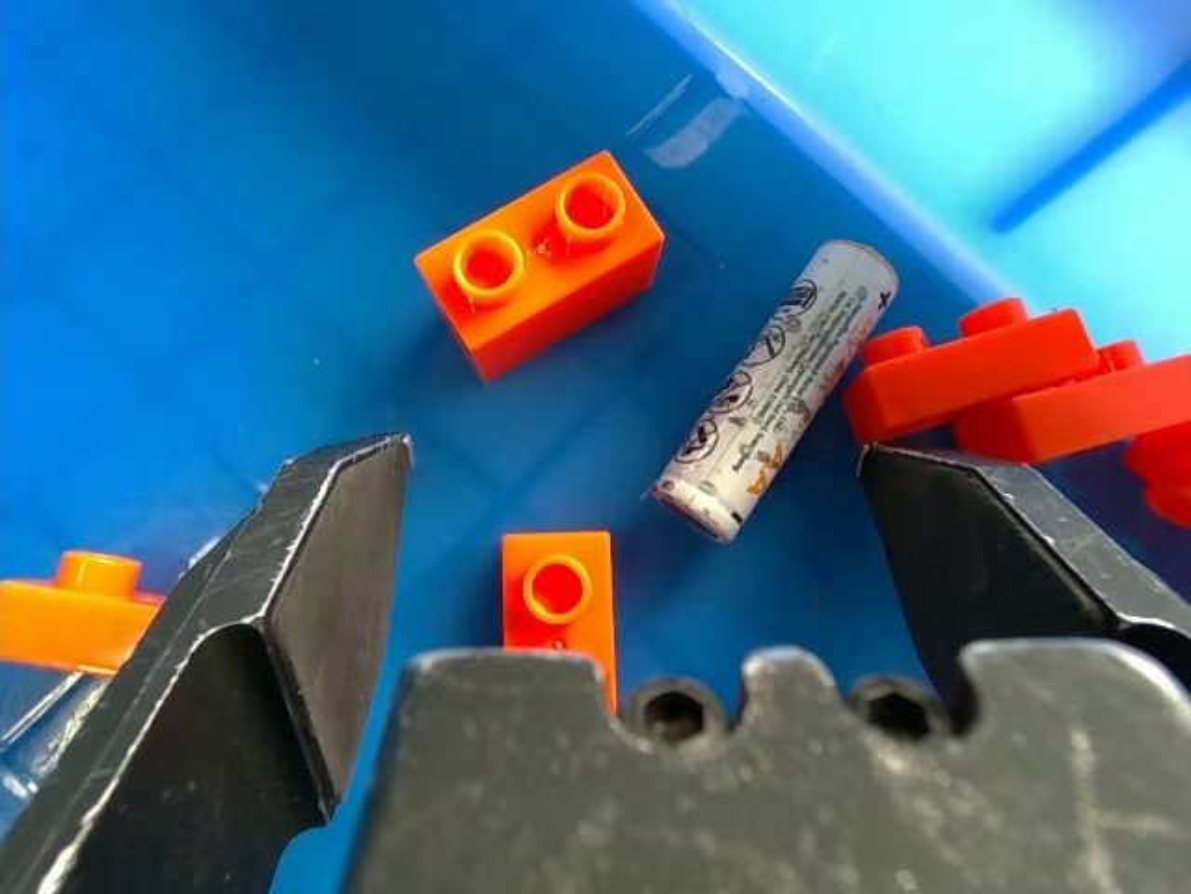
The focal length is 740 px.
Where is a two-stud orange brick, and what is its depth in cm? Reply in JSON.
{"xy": [542, 259], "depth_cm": 9.9}
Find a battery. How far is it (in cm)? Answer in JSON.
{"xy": [778, 390], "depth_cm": 10.2}
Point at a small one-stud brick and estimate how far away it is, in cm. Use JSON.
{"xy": [557, 591], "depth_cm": 9.9}
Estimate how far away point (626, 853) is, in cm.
4.1
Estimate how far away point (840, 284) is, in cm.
10.6
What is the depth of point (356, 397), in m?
0.113
